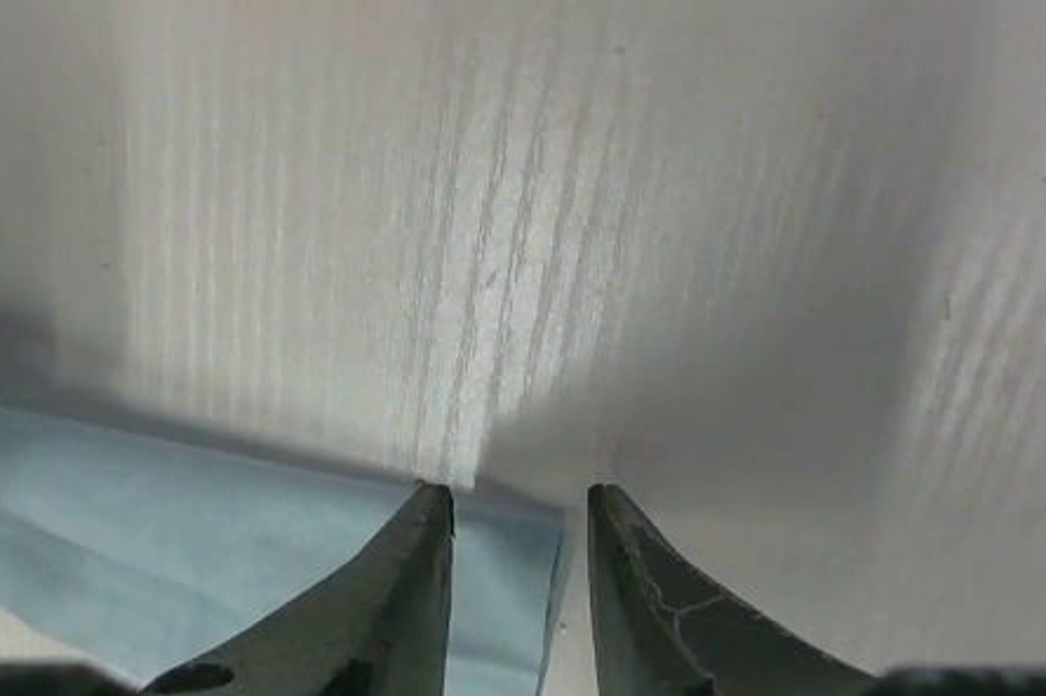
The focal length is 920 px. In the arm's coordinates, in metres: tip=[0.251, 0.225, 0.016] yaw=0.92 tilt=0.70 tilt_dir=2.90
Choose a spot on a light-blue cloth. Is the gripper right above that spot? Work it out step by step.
Light-blue cloth: at (137, 546)
Going straight down, the gripper lands at: (535, 485)
Gap right in the image ≈ -0.084 m
Gap up in the image ≈ -0.021 m
Image right, in the arm's axes = (cos(yaw), sin(yaw)) = (cos(0.92), sin(0.92)) = (0.606, 0.796)
Image up, in the arm's axes = (-sin(yaw), cos(yaw)) = (-0.796, 0.606)
Move = gap right × image right + gap up × image up = -0.084 × (0.606, 0.796) + (-0.021) × (-0.796, 0.606) = (-0.034, -0.080) m
Goal = tip + move = (0.251, 0.225) + (-0.034, -0.080) = (0.217, 0.145) m
Distance to move = √((-0.034)² + (-0.080)²) = 0.087 m
Lined up (within 0.02 m)? 0.087 ≥ 0.02, so no
